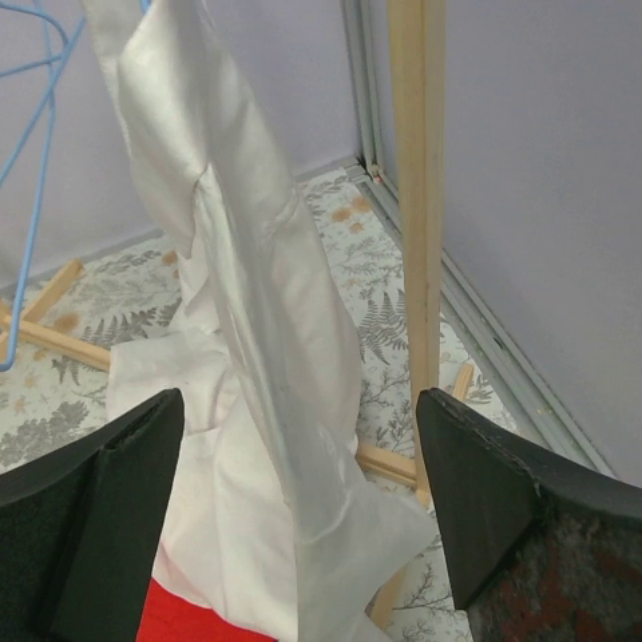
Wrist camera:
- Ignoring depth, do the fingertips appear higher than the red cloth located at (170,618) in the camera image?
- yes
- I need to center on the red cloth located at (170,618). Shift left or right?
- left
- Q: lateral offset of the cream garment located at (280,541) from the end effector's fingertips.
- left: 0.018 m
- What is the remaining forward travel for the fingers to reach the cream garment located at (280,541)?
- 0.067 m
